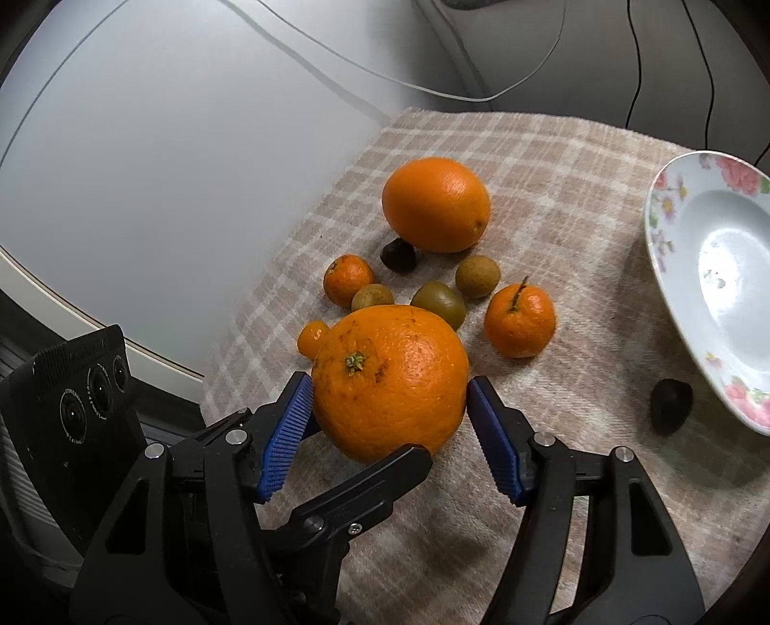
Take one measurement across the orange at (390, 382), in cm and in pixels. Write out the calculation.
Actual size ≈ 6.1 cm
Opposite edges: (314, 387), (467, 379)
Size in pixels = √((467 - 314)² + (387 - 379)²) = 153 px
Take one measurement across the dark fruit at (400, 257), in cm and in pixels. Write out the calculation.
Actual size ≈ 2.6 cm
Opposite edges: (387, 244), (412, 269)
Size in pixels = √((412 - 387)² + (269 - 244)²) = 35 px
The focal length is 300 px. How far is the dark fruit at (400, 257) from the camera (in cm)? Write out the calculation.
Distance from the camera = focal length × actual size / size in pixels = 300 × 2.6 / 35 = 22.3 cm
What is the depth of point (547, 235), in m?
0.170
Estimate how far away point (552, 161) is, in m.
0.192
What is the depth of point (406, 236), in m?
0.194
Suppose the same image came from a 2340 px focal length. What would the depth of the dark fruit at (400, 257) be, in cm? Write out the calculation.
Distance from the camera = focal length × actual size / size in pixels = 2340 × 2.6 / 35 = 173.8 cm
